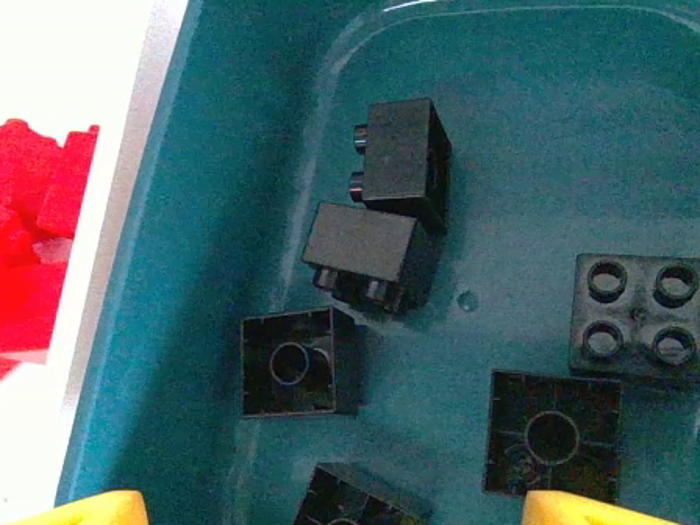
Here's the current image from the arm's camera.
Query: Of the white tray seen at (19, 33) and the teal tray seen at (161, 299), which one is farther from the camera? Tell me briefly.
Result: The white tray.
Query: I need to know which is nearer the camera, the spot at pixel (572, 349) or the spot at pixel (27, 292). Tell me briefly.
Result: The spot at pixel (572, 349).
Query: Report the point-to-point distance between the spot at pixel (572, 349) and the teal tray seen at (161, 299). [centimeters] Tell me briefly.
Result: roughly 11.2 cm
